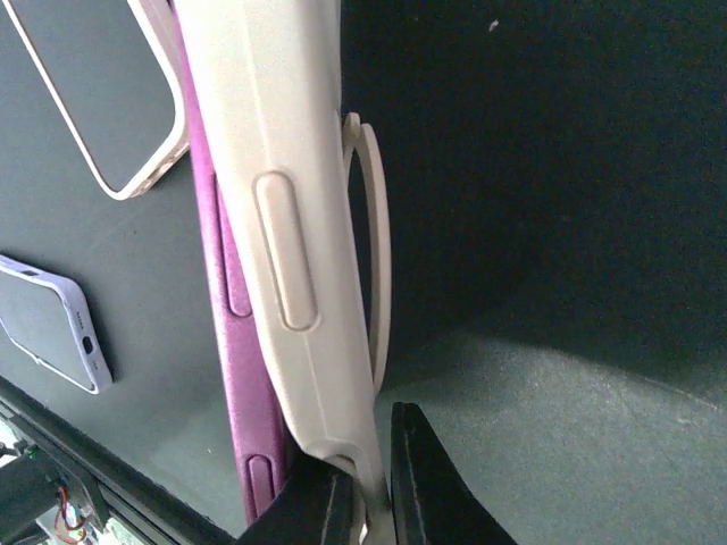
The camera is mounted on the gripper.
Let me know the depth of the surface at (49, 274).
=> 10.4 inches.
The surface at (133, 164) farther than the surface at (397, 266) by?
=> 1.5 inches.
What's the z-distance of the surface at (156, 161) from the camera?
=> 5.9 inches.
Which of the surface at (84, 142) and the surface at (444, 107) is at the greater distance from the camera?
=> The surface at (84, 142).
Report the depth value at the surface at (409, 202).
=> 4.3 inches.
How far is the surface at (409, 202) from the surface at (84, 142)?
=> 5.4 inches.
